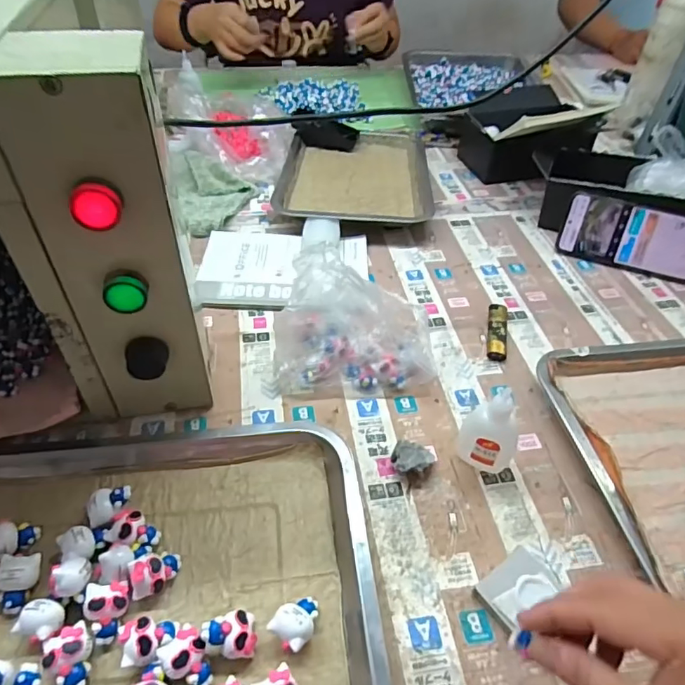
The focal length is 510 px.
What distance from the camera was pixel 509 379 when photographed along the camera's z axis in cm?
50.0

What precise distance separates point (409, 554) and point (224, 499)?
14.6 centimetres

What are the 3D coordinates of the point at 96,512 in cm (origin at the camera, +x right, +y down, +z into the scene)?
(-17.6, 12.2, 36.3)

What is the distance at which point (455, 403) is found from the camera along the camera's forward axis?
477mm

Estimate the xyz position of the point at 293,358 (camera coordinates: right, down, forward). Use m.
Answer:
(-0.045, 0.015, 0.467)

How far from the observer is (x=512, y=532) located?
0.390m

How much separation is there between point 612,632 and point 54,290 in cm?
38.2

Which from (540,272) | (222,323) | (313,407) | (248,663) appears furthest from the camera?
(540,272)

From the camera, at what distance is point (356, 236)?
640 mm

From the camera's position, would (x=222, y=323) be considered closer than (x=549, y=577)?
No

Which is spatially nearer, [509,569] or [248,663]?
[248,663]

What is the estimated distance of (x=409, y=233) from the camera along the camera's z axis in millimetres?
668

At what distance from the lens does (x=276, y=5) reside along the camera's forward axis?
1000 millimetres

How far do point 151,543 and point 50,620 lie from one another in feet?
0.233

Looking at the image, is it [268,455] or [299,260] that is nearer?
[268,455]

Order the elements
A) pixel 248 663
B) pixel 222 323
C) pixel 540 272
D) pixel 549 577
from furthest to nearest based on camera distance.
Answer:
pixel 540 272, pixel 222 323, pixel 549 577, pixel 248 663

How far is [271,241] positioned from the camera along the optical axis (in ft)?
2.081

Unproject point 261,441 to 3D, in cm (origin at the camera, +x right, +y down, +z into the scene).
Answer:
(-6.7, 8.2, 42.3)

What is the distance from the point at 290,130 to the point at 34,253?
1.837 ft

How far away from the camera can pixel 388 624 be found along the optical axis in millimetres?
338

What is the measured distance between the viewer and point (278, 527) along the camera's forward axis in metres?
0.380

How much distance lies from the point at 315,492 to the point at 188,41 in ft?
3.175

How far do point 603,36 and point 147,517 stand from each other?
1.306m
